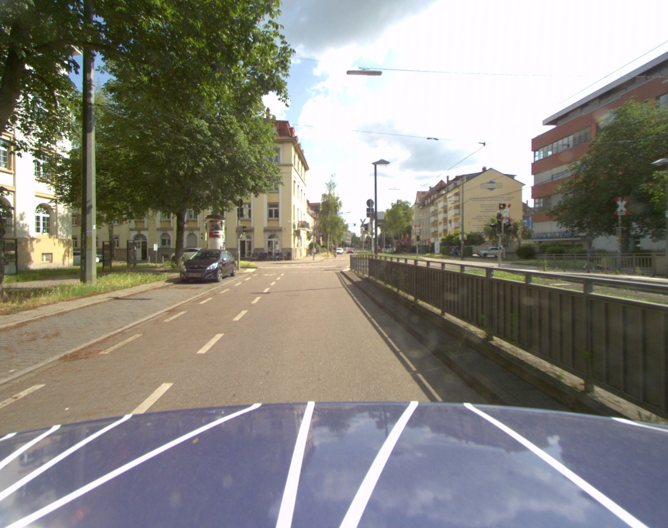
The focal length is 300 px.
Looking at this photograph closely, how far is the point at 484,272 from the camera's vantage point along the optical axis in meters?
18.6

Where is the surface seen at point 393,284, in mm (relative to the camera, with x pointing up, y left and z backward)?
(-563, -1621, -8747)

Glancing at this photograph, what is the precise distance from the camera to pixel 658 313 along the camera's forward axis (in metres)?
7.82

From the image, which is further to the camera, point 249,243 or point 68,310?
point 249,243

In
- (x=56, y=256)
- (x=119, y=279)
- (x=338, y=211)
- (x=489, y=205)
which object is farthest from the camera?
(x=489, y=205)

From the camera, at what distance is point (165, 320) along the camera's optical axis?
22.8 feet

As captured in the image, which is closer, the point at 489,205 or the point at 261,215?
the point at 261,215

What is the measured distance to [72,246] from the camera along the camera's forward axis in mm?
23434

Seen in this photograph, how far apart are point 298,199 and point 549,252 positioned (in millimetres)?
32020

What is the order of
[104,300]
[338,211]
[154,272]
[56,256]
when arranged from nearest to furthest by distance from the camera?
[104,300], [154,272], [56,256], [338,211]

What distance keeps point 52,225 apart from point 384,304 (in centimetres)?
2713

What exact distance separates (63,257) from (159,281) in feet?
53.9

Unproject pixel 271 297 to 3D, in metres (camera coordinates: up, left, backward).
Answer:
(-1.11, 2.17, -10.20)

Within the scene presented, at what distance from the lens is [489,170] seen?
65418mm

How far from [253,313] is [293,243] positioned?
31183 mm

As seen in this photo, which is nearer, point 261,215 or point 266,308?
point 266,308

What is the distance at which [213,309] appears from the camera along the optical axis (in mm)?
8436

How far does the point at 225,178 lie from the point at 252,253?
20952 mm

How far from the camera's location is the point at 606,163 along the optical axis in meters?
25.3

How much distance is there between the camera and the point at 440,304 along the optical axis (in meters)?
5.45

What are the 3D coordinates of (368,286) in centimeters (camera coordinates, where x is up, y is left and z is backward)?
(-82, -119, -1123)

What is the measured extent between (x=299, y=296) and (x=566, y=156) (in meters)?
56.3

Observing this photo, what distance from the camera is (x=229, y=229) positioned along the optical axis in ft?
125
